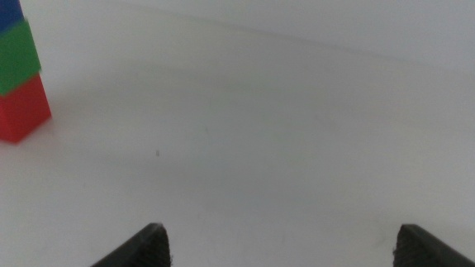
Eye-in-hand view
In the tool frame, the green cube at 16,58 is offset from the fingertips by 21.8 cm left, 3.6 cm up and 22.3 cm forward.
Ignoring sideways offset, the red cube at 24,109 is ahead of the fingertips along the approach axis by 23.2 cm.
To grasp the red cube at 24,109, the jaws have to slide left.
